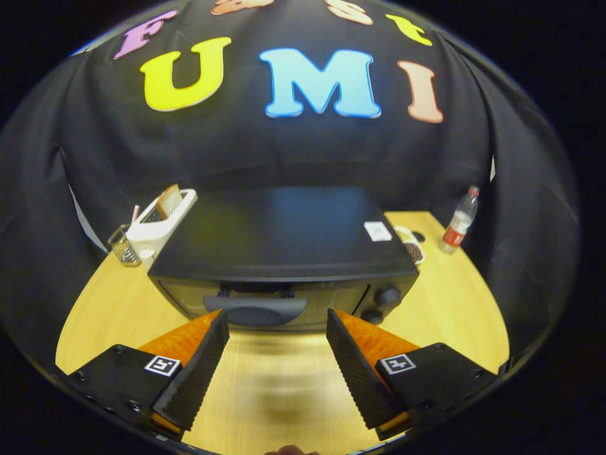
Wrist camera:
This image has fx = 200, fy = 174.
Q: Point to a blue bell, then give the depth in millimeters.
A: No blue bell in view, so I can't say.
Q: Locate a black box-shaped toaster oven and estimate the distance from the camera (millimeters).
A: (281, 253), 218 millimeters
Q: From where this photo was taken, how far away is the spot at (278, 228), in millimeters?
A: about 258 millimeters
